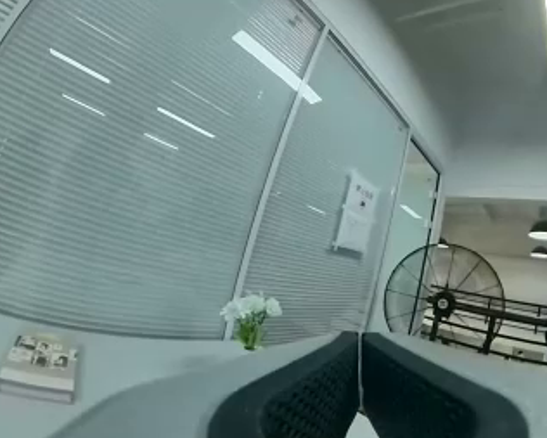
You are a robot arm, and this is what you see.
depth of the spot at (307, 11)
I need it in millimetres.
1181mm.
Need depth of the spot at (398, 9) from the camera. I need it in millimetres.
1653mm.
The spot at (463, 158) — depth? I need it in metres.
2.449m.
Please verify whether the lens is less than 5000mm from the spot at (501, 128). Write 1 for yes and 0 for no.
1
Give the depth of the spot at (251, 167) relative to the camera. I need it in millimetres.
1128mm.
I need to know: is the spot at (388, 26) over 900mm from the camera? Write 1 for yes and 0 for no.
1
